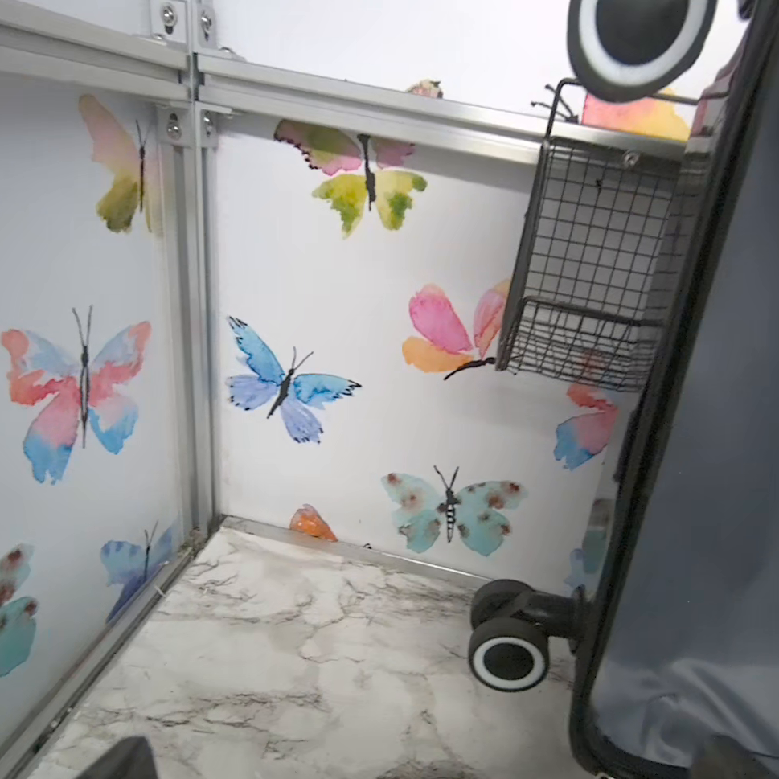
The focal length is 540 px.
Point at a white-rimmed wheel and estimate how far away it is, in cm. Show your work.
Location: (507, 645)
Edge pixels: (468, 654), (547, 654)
Apparent size = 547 − 468 = 79 px
Real size ≈ 5.2 cm
Depth = focal length × real size / apparent size = 540 × 5.2 / 79 = 35.5 cm
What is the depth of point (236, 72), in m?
0.422
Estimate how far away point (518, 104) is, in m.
0.415
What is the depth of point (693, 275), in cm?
24.1
